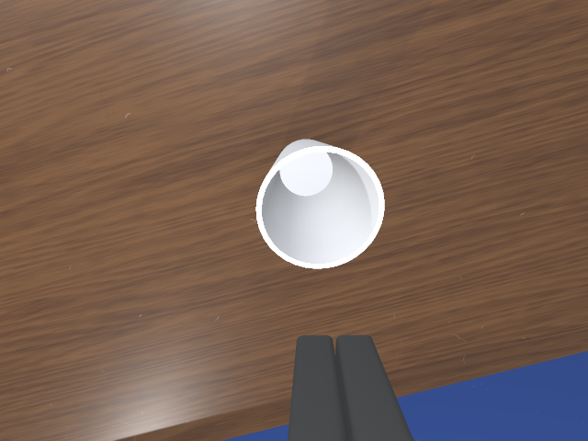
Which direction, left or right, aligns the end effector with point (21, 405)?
left
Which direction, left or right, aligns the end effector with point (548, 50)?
right
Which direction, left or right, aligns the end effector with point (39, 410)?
left
